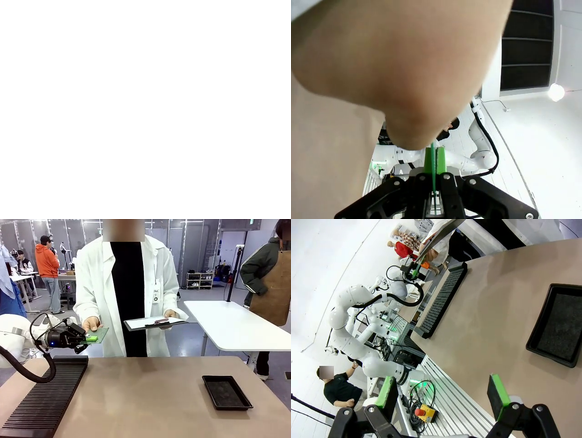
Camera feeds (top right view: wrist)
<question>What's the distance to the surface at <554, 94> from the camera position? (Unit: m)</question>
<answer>2.451 m from the camera.</answer>
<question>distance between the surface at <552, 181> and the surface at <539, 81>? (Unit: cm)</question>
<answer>Estimated: 385.6 cm.</answer>
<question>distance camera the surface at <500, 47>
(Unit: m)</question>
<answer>Roughly 4.287 m from the viewpoint.</answer>
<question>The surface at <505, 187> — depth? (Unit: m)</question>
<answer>Roughly 2.565 m from the viewpoint.</answer>
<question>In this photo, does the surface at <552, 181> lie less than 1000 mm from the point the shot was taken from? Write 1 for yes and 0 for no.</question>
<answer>0</answer>
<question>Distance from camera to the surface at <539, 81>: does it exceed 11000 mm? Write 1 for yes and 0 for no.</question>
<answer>0</answer>
